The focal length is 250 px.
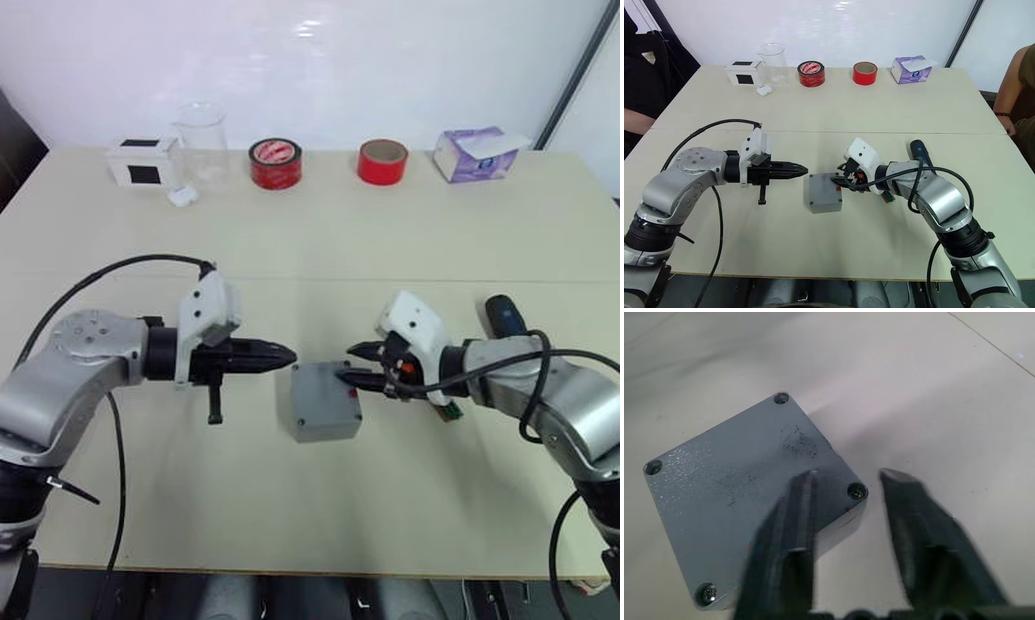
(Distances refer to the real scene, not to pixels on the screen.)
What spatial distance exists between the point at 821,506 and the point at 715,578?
0.153 ft

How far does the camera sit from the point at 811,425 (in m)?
0.124

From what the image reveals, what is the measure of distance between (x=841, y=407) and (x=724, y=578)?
146 millimetres

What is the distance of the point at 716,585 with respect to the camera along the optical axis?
0.294 ft

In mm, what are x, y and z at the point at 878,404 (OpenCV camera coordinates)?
(40, -47, 199)

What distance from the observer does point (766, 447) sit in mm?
117

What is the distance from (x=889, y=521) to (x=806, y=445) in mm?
52

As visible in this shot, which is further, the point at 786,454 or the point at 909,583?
the point at 786,454

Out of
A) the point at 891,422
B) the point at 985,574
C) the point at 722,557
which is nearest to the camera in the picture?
the point at 985,574

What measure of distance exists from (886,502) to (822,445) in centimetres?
4.2

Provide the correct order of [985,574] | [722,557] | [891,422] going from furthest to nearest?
[891,422]
[722,557]
[985,574]

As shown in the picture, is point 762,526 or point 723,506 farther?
point 723,506

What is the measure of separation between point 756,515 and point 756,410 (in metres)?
0.057

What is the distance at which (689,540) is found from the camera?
0.098 metres

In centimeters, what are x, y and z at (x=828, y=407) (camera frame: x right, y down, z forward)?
(0.0, -4.4, 19.8)

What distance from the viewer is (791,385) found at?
0.212m

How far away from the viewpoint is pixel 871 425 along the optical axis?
0.189 meters

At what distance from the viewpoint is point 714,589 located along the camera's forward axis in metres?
0.090

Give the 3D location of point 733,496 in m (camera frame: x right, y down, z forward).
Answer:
(-0.041, 0.014, 0.108)

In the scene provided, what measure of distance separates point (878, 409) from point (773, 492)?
0.404ft

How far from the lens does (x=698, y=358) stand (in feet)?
0.772

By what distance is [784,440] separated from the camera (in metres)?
0.119
